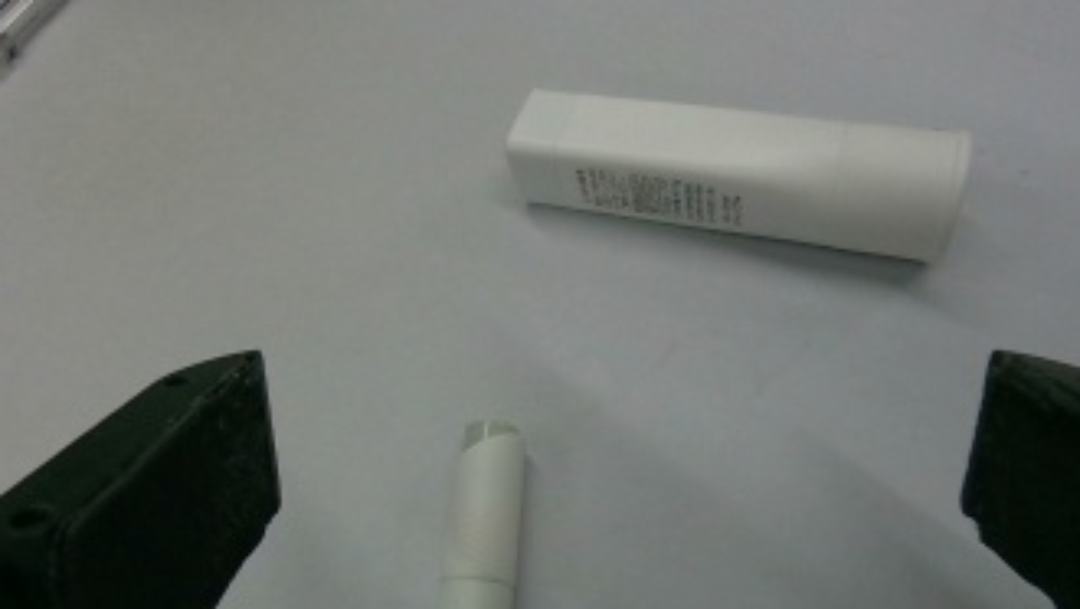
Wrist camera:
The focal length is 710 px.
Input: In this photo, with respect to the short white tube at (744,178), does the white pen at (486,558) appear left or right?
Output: left
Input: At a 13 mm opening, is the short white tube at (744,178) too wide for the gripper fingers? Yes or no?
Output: yes
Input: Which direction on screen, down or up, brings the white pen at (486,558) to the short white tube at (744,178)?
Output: up
